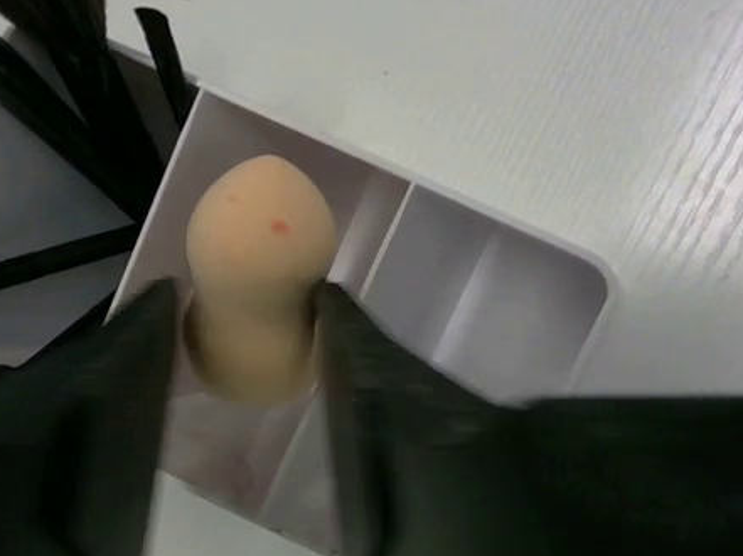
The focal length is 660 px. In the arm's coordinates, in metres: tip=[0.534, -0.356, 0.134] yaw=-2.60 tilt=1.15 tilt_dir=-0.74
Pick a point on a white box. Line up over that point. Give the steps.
White box: at (524, 267)
Going straight down, the gripper lands at: (247, 295)
Error right in the picture: about 0.038 m
Error up in the picture: about 0.013 m
Picture right, in the arm's axes = (cos(yaw), sin(yaw)) = (cos(-2.60), sin(-2.60)) = (-0.857, -0.516)
Picture up, in the arm's axes = (-sin(yaw), cos(yaw)) = (0.516, -0.857)
Move = error right * picture right + error up * picture up = 0.038 * (-0.857, -0.516) + 0.013 * (0.516, -0.857) = (-0.026, -0.031) m
New position = tip + move = (0.534, -0.356) + (-0.026, -0.031) = (0.508, -0.387) m
Length of the move = sqrt((-0.026)^2 + (-0.031)^2) = 0.040 m
Lined up before moving (within 0.02 m)? 0.040 >= 0.02, so no
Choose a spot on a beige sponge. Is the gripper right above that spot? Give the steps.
Beige sponge: at (253, 246)
Going straight down, the gripper lands at: (247, 295)
Error right in the picture: about 0.013 m
Error up in the picture: about 0.008 m
Picture right, in the arm's axes = (cos(yaw), sin(yaw)) = (cos(-2.60), sin(-2.60)) = (-0.857, -0.516)
Picture up, in the arm's axes = (-sin(yaw), cos(yaw)) = (0.516, -0.857)
Move = error right * picture right + error up * picture up = 0.013 * (-0.857, -0.516) + 0.008 * (0.516, -0.857) = (-0.007, -0.014) m
New position = tip + move = (0.534, -0.356) + (-0.007, -0.014) = (0.527, -0.370) m
Length of the move = sqrt((-0.007)^2 + (-0.014)^2) = 0.016 m
Lined up (within 0.02 m)? 0.016 < 0.02, so yes
